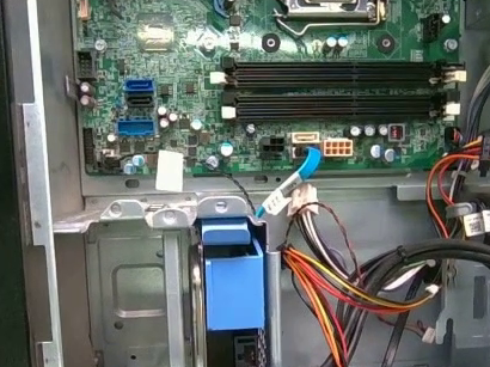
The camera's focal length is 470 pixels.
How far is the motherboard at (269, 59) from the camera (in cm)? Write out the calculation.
Actual size: about 24.8 cm
Edge pixels: (75, 59), (459, 59)
Size in the image = 459 - 75 = 384 px
Distance from the camera = focal length * actual size / size in the image = 470 * 24.8 / 384 = 30.4 cm
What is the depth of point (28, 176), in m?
0.150
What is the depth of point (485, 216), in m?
0.281
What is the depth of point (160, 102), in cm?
29.8
